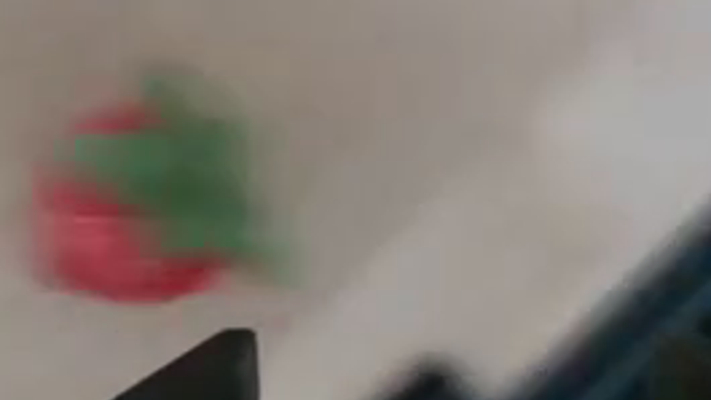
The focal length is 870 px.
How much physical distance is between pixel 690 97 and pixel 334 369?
84mm

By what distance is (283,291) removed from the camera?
156 mm

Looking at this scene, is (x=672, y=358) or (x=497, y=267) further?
(x=497, y=267)

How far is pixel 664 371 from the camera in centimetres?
10.1

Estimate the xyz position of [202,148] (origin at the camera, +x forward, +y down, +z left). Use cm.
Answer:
(14.7, -0.8, 2.6)

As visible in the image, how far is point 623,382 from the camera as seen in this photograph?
0.172 metres

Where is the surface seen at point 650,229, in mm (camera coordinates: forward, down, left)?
(167, 6, -57)

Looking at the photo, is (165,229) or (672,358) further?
(165,229)

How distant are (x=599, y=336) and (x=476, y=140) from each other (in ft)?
0.161

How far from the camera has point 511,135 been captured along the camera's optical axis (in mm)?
156

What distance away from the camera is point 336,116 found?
0.491ft

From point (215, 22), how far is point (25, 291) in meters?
0.056

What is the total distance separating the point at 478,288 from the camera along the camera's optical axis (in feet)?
0.536

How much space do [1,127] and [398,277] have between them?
0.072m

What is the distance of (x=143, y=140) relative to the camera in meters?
0.145

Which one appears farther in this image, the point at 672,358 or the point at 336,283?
the point at 336,283

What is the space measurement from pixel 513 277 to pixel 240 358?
0.079m

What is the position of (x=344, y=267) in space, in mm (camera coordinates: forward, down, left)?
(157, 12, 2)

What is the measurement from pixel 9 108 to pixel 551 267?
0.100 meters

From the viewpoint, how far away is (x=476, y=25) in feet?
0.490

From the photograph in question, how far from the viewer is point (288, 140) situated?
14.9 centimetres
